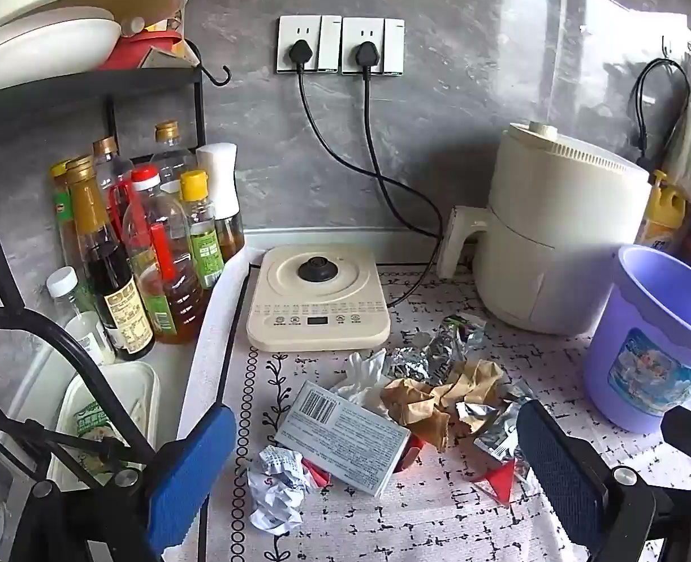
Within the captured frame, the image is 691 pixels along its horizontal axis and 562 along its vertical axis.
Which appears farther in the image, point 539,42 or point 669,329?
point 539,42

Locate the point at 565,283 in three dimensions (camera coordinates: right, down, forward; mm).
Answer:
(271, -2, 369)

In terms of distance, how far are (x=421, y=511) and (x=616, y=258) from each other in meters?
0.318

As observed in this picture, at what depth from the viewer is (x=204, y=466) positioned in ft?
0.277

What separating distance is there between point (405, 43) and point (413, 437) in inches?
19.54

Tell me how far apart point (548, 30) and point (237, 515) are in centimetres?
75.0

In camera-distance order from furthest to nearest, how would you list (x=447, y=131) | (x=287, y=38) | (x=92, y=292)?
(x=447, y=131) → (x=287, y=38) → (x=92, y=292)

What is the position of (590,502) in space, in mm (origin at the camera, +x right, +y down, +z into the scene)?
(57, 52, 54)

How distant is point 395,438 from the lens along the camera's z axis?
10.15 inches

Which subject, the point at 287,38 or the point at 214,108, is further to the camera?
the point at 214,108

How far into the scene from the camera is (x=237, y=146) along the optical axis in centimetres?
48.4

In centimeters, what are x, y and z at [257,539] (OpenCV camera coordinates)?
(-7.6, 20.3, 21.6)

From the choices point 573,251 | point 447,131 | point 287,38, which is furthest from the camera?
point 447,131

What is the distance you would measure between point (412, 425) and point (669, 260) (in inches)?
15.45

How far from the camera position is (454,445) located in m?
0.296

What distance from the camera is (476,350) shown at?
15.97 inches

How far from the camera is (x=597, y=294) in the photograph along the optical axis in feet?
1.210

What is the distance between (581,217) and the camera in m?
0.323

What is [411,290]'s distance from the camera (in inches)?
19.07

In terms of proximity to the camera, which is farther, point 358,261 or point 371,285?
point 358,261

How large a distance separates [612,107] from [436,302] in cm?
51.2

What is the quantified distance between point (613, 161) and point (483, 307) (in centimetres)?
27.7

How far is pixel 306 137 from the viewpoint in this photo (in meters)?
0.487
